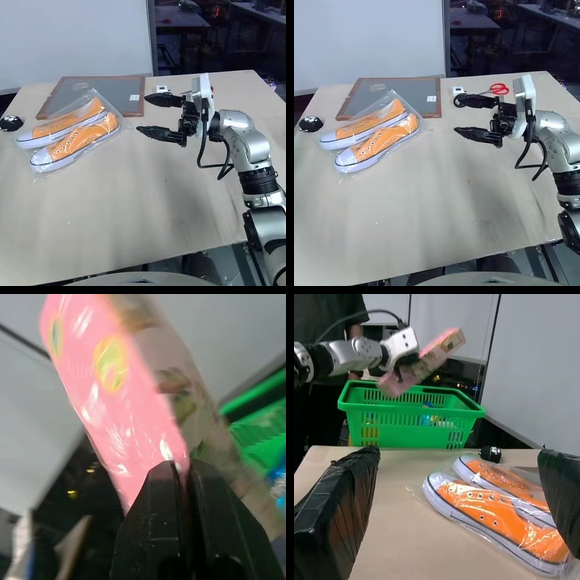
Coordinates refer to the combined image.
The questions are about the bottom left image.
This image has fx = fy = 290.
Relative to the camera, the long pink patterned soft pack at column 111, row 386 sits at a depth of 12.2 centimetres.
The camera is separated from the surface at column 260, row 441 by 34.7 centimetres.
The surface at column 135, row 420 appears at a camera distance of 11.2 centimetres.
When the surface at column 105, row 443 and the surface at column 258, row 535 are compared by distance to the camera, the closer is the surface at column 258, row 535.
